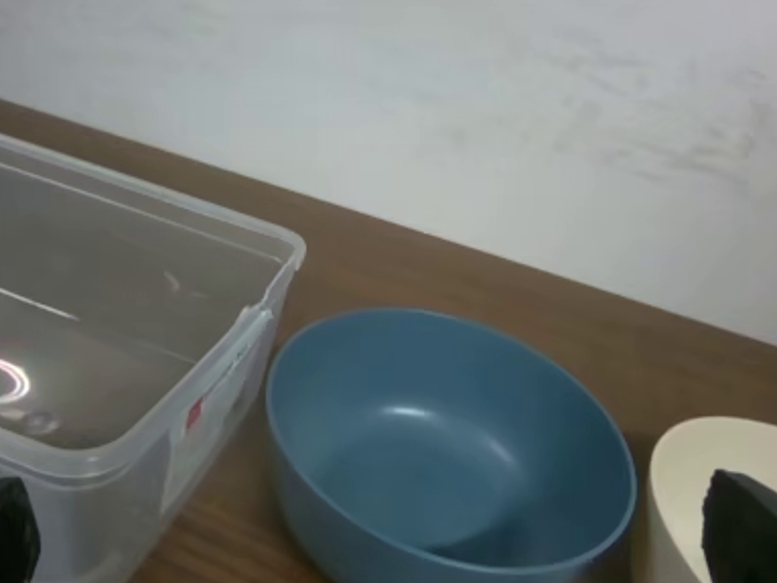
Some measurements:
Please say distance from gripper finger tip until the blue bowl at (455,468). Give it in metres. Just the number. 0.277
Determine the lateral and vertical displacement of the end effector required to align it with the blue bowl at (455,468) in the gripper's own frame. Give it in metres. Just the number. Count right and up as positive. (0.054, -0.174)
